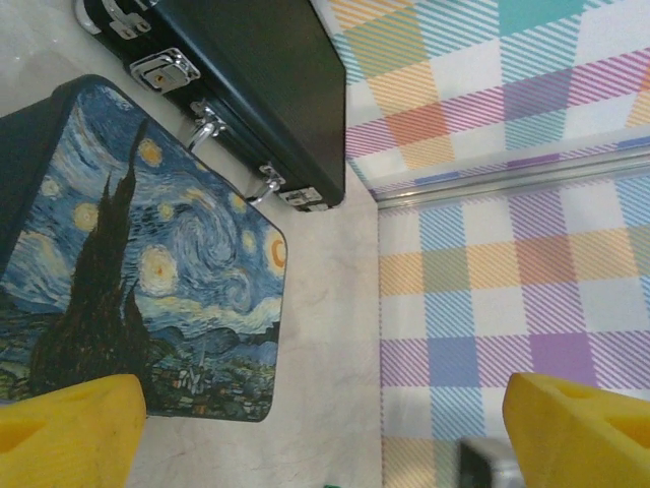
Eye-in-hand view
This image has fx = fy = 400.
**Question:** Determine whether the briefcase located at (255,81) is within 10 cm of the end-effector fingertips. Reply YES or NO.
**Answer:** NO.

